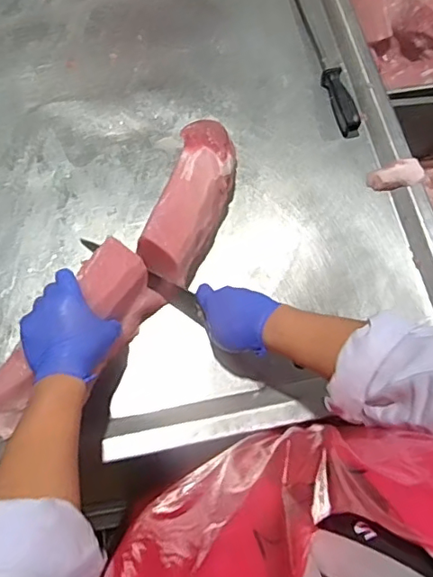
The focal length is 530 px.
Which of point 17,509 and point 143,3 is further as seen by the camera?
point 143,3

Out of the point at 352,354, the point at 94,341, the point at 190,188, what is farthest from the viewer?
the point at 190,188

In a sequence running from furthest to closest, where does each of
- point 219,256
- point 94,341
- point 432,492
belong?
point 219,256 > point 94,341 > point 432,492

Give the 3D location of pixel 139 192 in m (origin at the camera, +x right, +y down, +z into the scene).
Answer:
(-0.120, -0.153, 0.815)

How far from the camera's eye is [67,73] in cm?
87.4

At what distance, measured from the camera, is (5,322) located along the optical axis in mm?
747

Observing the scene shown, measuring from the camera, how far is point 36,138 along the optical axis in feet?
2.750

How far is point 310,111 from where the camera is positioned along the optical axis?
872 mm

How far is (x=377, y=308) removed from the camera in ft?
2.566

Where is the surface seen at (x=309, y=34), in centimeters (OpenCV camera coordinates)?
(17.2, -47.1, 91.5)

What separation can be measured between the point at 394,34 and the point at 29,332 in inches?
52.16

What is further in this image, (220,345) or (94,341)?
(220,345)

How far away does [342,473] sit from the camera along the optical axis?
1.180ft

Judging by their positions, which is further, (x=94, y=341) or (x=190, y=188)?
(x=190, y=188)

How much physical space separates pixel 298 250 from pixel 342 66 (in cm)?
36.7

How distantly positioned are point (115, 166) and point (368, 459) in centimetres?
60.8

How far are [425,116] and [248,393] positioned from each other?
0.838 m

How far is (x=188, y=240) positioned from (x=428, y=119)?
77.7 centimetres

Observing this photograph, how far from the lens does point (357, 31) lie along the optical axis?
900 millimetres

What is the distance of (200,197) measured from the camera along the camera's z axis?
2.421ft

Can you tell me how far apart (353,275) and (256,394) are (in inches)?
9.00

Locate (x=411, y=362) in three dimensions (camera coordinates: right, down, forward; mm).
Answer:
(176, 63, 491)

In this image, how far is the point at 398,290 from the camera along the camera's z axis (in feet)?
2.590
